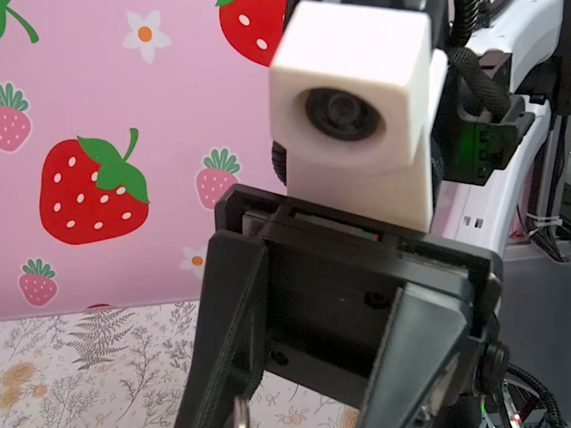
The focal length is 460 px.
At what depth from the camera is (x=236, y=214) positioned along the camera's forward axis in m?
0.18

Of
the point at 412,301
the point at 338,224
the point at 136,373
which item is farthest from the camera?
the point at 136,373

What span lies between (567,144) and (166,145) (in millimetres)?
568

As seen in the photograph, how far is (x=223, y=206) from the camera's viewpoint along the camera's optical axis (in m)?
0.18

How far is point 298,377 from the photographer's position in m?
0.18

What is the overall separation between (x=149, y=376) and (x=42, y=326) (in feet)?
0.76

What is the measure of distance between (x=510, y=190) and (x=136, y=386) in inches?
18.37

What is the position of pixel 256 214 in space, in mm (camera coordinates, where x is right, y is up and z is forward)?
(-12, -1, 175)

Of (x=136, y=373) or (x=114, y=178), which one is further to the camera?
(x=114, y=178)

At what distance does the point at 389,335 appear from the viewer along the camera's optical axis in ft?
0.45

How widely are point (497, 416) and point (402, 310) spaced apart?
44.0 centimetres

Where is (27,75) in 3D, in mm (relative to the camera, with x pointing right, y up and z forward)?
(-361, 180, 606)

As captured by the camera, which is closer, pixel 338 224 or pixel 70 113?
pixel 338 224

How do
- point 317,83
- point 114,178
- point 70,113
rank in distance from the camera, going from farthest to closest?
point 114,178, point 70,113, point 317,83

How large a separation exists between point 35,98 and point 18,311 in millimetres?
370

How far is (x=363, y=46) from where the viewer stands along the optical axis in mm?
97

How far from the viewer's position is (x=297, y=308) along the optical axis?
171 mm

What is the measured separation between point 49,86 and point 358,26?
638 mm

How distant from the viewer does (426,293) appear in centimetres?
14.2

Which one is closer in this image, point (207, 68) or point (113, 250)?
point (207, 68)

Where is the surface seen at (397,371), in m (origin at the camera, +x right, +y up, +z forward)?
(0.030, -0.041, 0.130)

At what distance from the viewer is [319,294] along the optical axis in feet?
0.53
